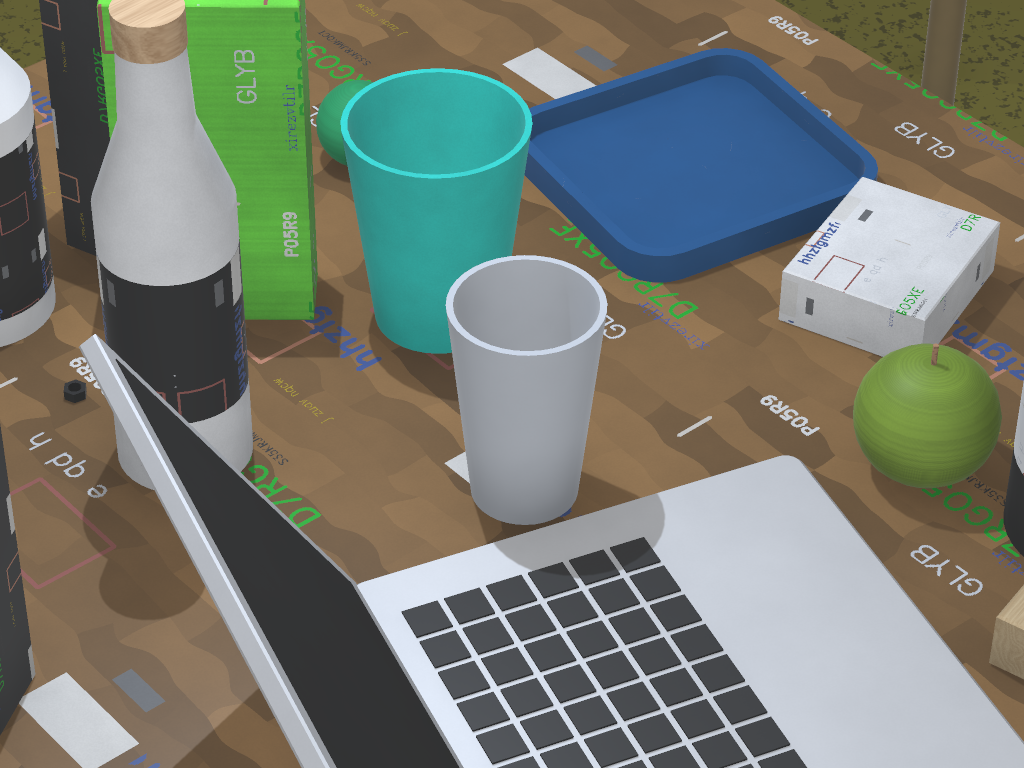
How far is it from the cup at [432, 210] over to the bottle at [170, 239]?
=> around 14 cm
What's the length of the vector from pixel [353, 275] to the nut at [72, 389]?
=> around 15 cm
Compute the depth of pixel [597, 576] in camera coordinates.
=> around 122 cm
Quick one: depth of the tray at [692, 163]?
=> around 146 cm
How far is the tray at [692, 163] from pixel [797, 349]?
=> around 15 cm
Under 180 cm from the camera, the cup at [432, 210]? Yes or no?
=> yes
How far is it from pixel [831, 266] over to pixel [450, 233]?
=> around 18 cm
